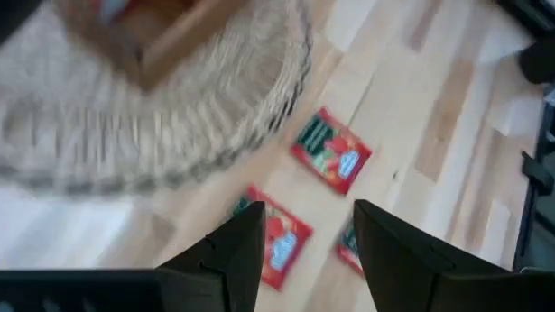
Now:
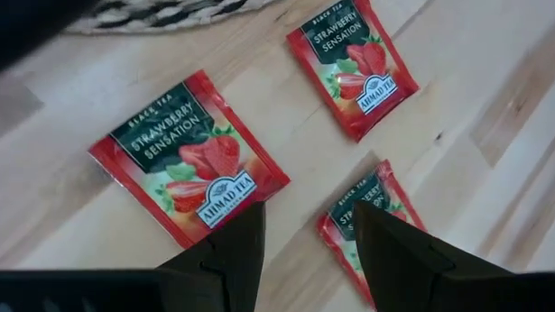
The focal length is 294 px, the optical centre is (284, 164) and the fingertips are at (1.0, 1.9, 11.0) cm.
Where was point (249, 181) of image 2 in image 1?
[292, 236]
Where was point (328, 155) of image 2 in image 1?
[330, 208]
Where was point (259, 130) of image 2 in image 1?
[289, 206]
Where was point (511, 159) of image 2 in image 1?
[447, 173]
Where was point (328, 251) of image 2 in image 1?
[347, 266]
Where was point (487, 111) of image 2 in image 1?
[421, 148]
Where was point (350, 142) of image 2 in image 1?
[341, 196]
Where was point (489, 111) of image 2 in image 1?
[422, 148]
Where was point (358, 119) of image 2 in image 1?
[342, 182]
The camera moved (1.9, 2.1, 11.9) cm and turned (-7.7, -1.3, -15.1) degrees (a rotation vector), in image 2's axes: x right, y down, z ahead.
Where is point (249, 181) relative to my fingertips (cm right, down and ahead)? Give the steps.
In image 1: (292, 236)
Lens distortion: small
Corrected for the turn = (292, 236) rotated by (7.7, 1.3, 15.1) degrees = (285, 196)
Disparity in x = 285 - 249 = 36 px
Pixels from centre = 285 - 284 = 1 px
Depth = (focal length · move right - pixels from centre · move ahead) / disparity = (294 · 1.9 - 1 · 11.9) / 36 = (558.6 - 11.9) / 36 = 546.7 / 36 = 15.2 cm
Right of the camera = (x - centre x) · depth / focal length = (249 - 284) · 15.2 / 294 = -1.8 cm
Down from the camera = (y - centre y) · depth / focal length = (181 - 164) · 15.2 / 294 = 0.9 cm
From the fingertips = (right, down, depth) - fingertips = (-1.8, 0.9, 15.2) - (1.0, 1.9, 11.0) = (-2.8, -1.0, 4.2) cm
Between the fingers? no
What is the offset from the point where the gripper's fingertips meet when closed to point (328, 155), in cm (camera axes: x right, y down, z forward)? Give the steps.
In image 1: (330, 208)
Lens distortion: small
Corrected for the turn = (330, 208) rotated by (7.7, 1.3, 15.1) degrees = (328, 180)
Disparity in y = 180 - 155 = 25 px
Pixels from centre = 180 - 164 = 16 px
Depth = (focal length · move down - pixels from centre · move ahead) / disparity = (294 · 2.1 - 16 · 11.9) / 25 = (617.4 - 190.4) / 25 = 427 / 25 = 17.1 cm
Right of the camera = (x - centre x) · depth / focal length = (328 - 284) · 17.1 / 294 = 2.6 cm
Down from the camera = (y - centre y) · depth / focal length = (155 - 164) · 17.1 / 294 = -0.5 cm
From the fingertips = (right, down, depth) - fingertips = (2.6, -0.5, 17.1) - (1.0, 1.9, 11.0) = (1.6, -2.4, 6.1) cm
Between the fingers? no
